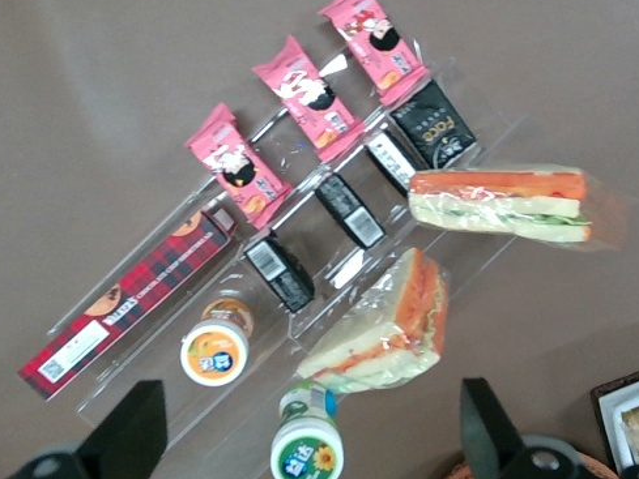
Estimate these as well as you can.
Need the closer of the green-lidded bottle at pixel [306, 448] and the spot at pixel [409, 226] to the camera.
green-lidded bottle at pixel [306, 448]
Distance between the green-lidded bottle at pixel [306, 448] and the spot at pixel [72, 157] please
[centimeters] Number only.
41.1
i need the depth for the spot at pixel [281, 80]
[centimeters] Number only.
49.7
What distance separates the spot at pixel [275, 278] from the spot at pixel [409, 226]? [centimeters] Number only.
20.6
Range to the spot at pixel [545, 270]? [centimeters] Number only.
60.6
Can you tell how much farther the camera is from the spot at pixel [72, 157] than from the spot at pixel [533, 219]? [centimeters] Number only.
22.0
Estimate the distance from the camera to the spot at pixel [275, 278]. [centimeters] Number only.
45.4
